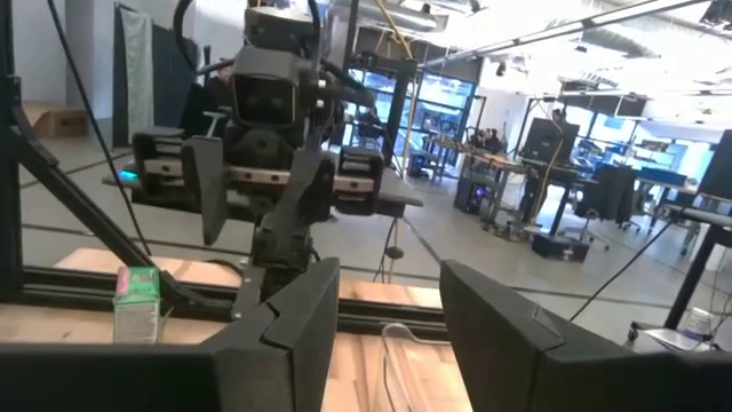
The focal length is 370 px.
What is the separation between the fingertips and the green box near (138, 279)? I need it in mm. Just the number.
378

